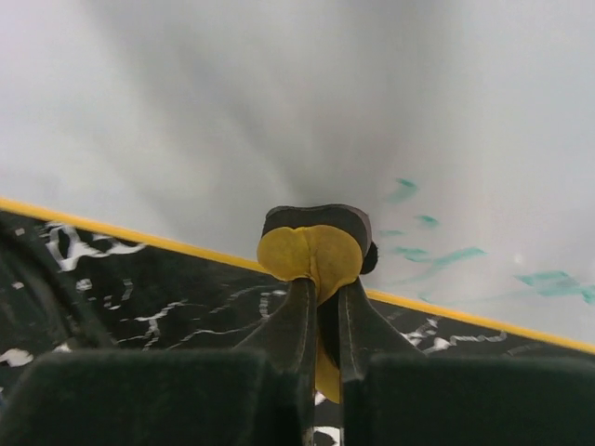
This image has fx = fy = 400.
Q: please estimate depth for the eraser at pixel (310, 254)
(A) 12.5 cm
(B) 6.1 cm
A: A
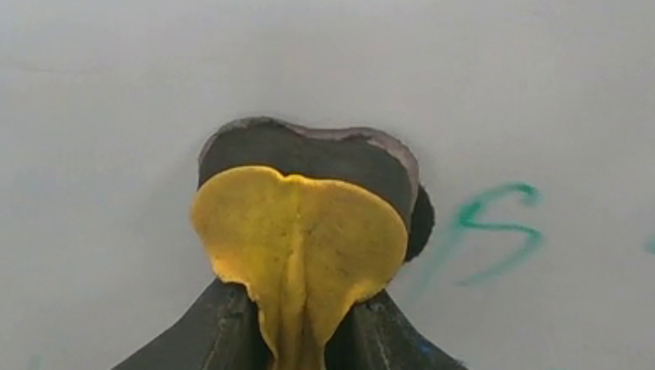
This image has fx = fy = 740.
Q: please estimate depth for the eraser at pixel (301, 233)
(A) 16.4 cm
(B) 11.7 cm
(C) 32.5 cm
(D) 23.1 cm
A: B
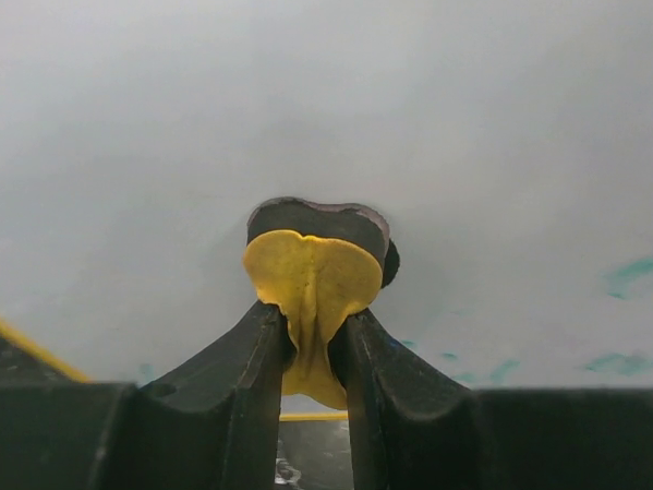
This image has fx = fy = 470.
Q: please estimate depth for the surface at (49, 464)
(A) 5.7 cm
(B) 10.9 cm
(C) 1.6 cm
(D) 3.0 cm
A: D
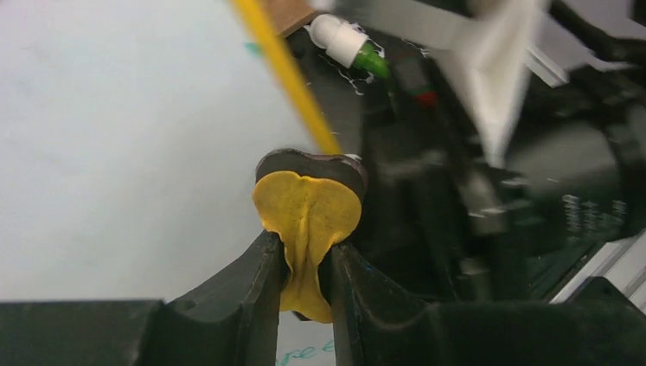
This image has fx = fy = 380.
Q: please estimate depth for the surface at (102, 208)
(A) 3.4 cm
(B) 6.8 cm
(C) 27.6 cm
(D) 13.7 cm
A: D
